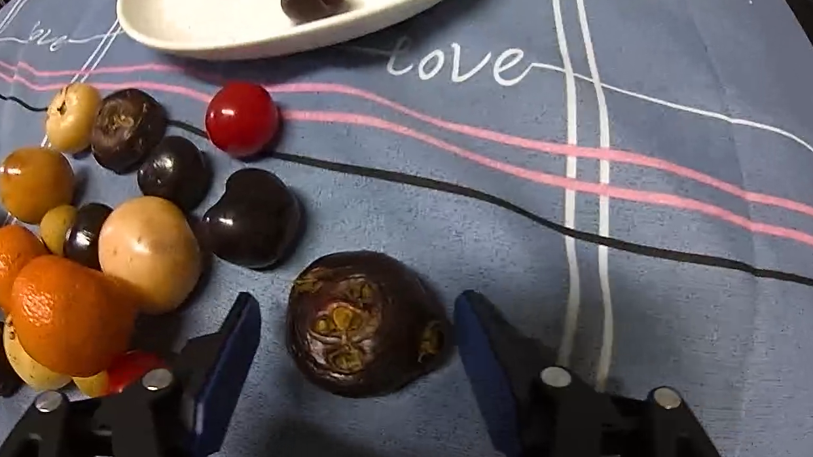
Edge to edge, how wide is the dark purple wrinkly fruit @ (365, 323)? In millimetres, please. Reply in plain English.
Best guess: 43 mm.

